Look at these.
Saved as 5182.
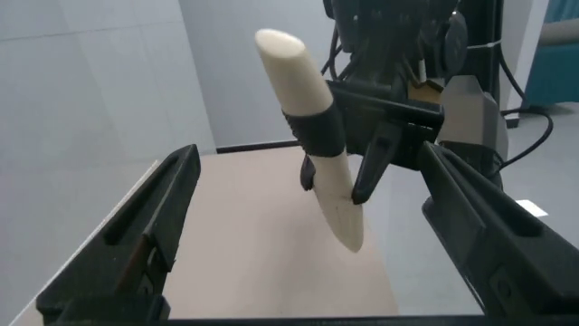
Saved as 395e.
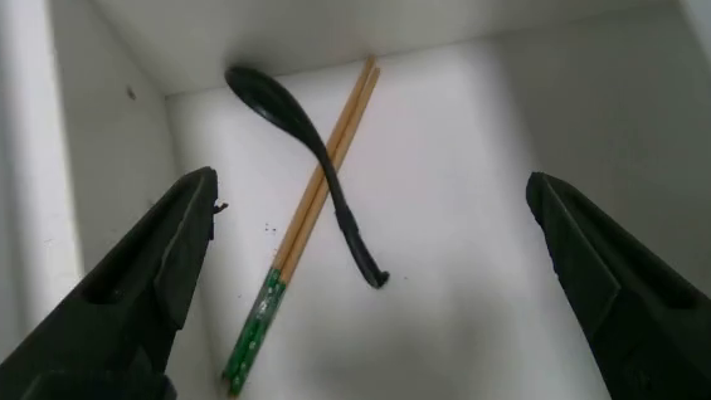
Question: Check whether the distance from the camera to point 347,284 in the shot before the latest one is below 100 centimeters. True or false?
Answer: true

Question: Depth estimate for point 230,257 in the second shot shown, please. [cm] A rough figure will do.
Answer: 27 centimeters

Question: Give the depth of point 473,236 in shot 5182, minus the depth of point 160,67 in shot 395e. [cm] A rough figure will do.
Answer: -16 centimeters

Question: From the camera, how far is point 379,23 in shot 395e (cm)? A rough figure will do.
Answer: 26 centimeters

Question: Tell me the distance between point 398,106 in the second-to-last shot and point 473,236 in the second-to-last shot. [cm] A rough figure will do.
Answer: 15 centimeters

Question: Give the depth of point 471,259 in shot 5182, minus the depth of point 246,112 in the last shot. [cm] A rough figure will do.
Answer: -20 centimeters

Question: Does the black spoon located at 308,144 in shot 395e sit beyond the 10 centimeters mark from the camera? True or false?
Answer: true

